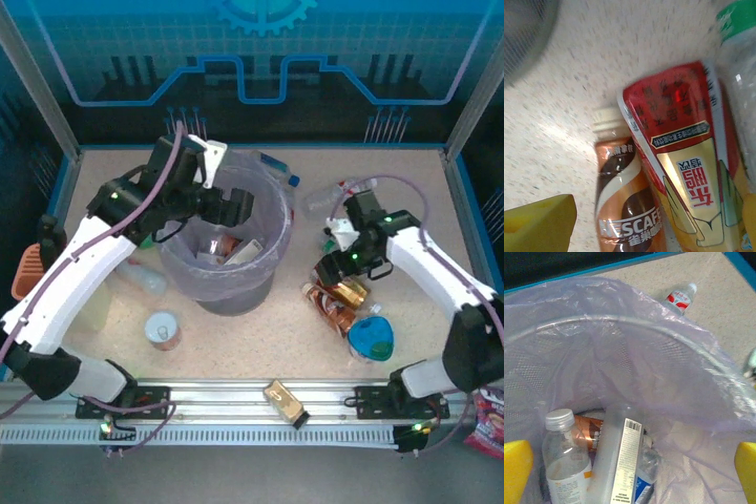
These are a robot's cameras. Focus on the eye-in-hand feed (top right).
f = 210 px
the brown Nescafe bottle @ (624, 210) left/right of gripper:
left
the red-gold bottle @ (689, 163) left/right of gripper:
right
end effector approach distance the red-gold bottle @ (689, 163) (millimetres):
35
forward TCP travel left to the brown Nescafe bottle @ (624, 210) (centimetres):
4.2
